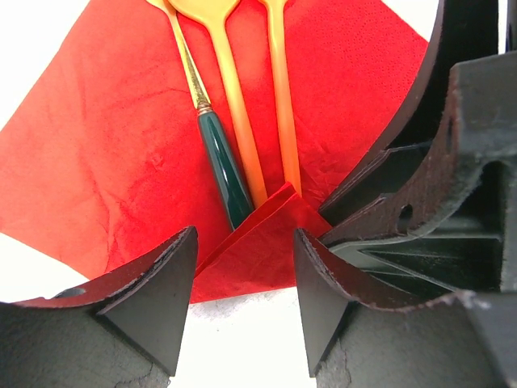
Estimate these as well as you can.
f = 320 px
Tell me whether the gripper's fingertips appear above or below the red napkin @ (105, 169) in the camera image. Below
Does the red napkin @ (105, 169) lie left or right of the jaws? Left
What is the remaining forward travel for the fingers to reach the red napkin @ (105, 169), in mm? 25 mm
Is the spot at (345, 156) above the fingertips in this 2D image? Yes
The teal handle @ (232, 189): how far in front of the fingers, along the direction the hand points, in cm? 2.0 cm
